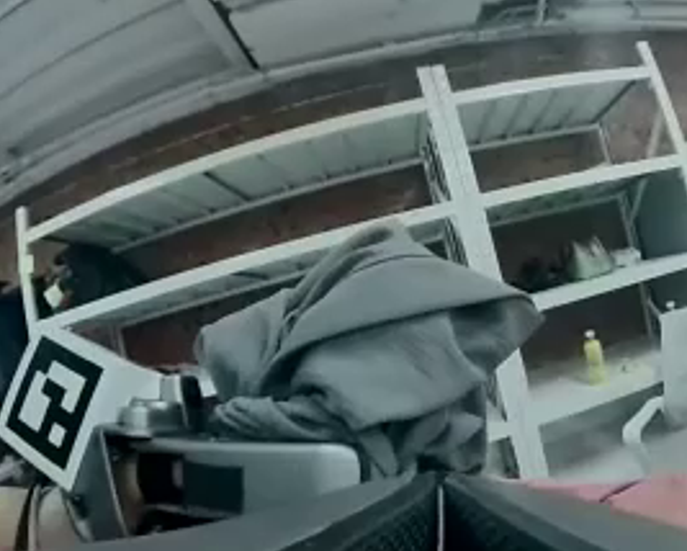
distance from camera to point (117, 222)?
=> 6.2 feet
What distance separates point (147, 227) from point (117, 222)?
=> 0.9 feet
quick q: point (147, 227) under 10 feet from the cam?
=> Yes
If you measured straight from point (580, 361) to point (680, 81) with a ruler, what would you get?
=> 6.8 feet
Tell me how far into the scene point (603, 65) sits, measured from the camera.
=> 6.3 feet
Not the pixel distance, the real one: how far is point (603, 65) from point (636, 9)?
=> 1.4 feet
